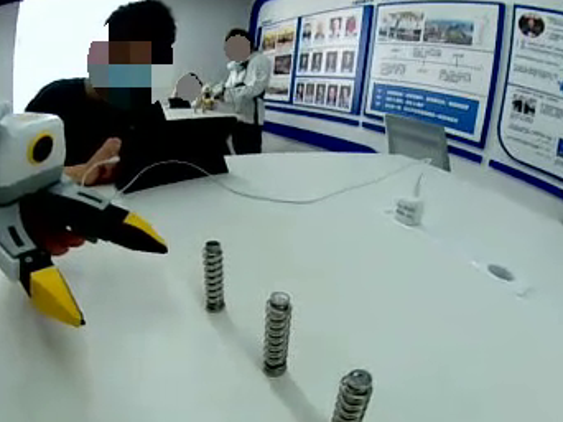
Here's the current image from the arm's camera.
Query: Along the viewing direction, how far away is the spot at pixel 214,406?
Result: 18.1 cm
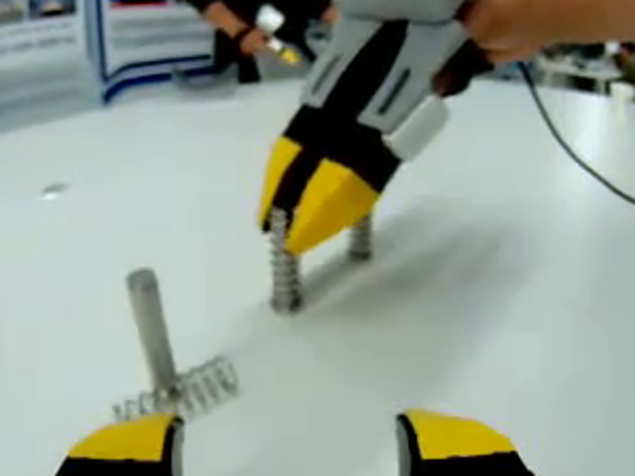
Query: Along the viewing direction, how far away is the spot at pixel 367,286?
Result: 26.7 cm
